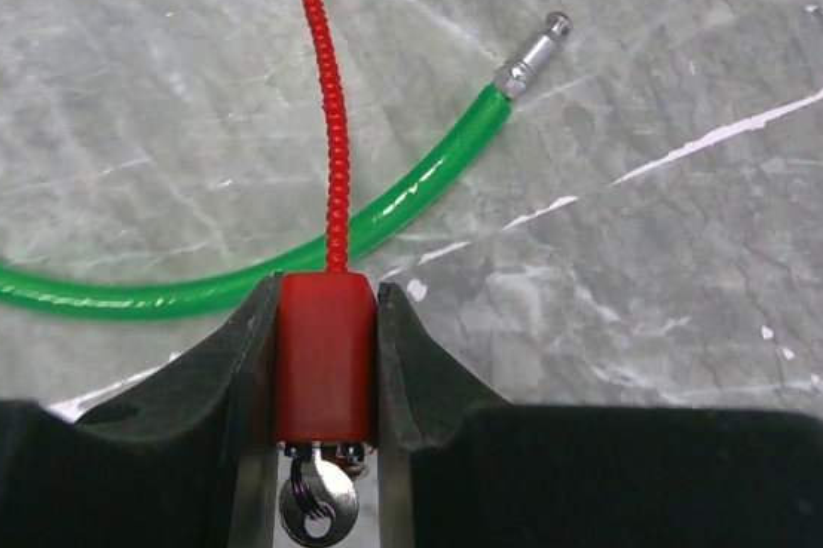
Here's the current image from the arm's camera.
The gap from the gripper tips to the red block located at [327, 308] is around 3.1 cm.
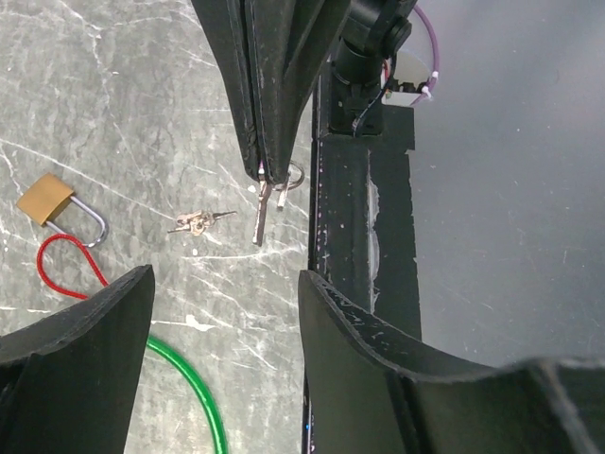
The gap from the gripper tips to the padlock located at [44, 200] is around 41.7 cm.
